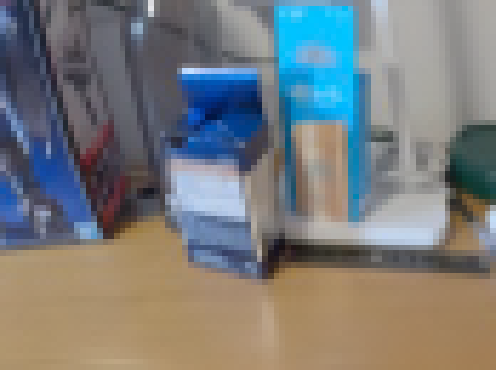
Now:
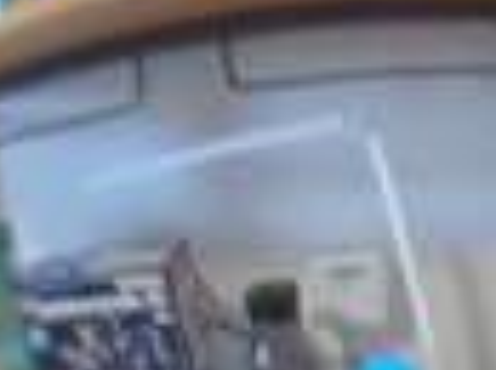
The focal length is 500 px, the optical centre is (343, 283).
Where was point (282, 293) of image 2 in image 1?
out of view
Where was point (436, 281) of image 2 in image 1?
out of view
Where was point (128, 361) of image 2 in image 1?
out of view
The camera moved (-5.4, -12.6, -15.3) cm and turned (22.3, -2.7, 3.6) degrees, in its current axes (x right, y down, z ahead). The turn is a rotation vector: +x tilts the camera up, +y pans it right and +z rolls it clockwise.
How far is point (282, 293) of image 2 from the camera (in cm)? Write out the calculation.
Same point in image 1: out of view, so can't triangulate
Depth by eye ≈ 48.6 cm
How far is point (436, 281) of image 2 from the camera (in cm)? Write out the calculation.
Same point in image 1: out of view, so can't triangulate
Depth by eye ≈ 64.8 cm
